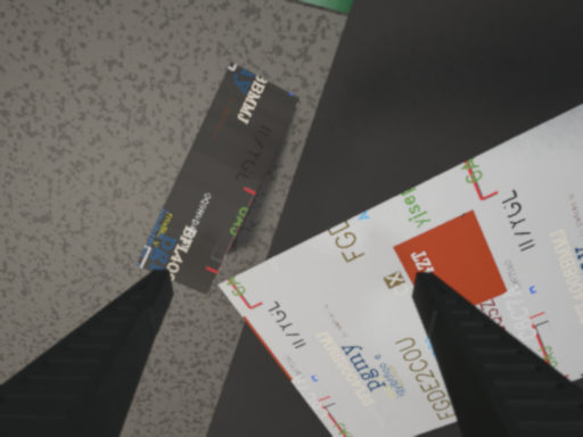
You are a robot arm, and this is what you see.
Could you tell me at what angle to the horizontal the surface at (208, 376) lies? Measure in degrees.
0
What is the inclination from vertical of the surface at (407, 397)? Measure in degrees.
90
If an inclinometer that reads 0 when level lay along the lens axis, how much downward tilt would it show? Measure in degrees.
66
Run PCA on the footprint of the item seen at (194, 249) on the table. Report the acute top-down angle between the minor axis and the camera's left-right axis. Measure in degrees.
24
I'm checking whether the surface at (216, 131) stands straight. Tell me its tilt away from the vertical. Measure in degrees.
70
